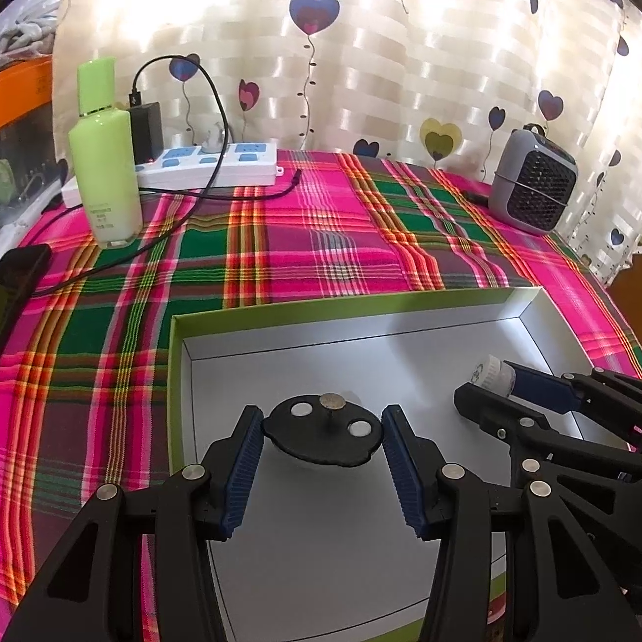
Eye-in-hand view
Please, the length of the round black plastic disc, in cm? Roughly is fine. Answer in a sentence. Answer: In real life, the round black plastic disc is about 4 cm long.
